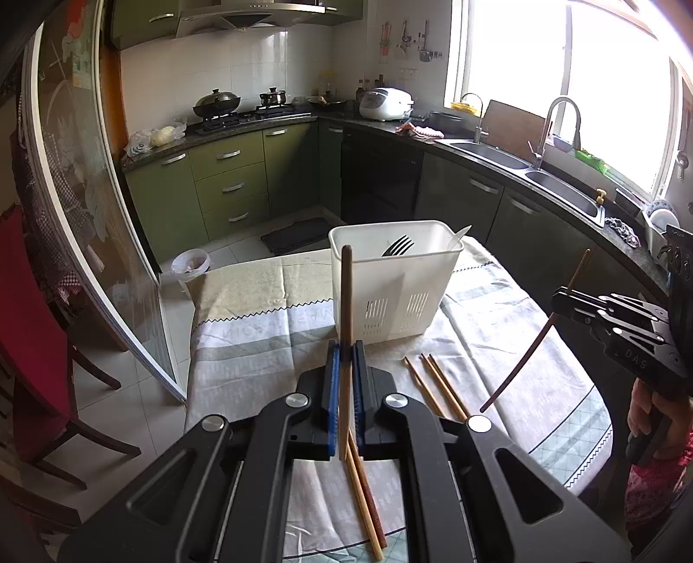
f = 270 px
**Tell me the depth offset from the pale wooden chopstick at <345, 303> to the white slotted utensil holder at <396, 299>. Report lengths in centimeters. Digits only.**
17.8

**How far back from the lens is the fork at <399, 246>? Report lengths in centimeters. Digits only.**
31.9

**Can you tell me which is farther away, the surface at <518, 133> or the patterned tablecloth at <260, 347>?**
surface at <518, 133>

**Where along the depth axis is the surface at <150, 179>, counting from the camera? Report lengths in centimeters. Digits only.**
112.6

**What is the depth value of the surface at <322, 197>? Report lengths in centimeters. Digits only.**
194.6

**Give me the range from the camera to the surface at <259, 278>. Report lengths in centimeters. Digits only.**
46.6

**Depth to the surface at <300, 196>, please. Report lengths in centimeters. Digits only.**
186.7

**Could you estimate how far the surface at <370, 410> is from the camera? Report lengths in centimeters. Digits only.**
7.7

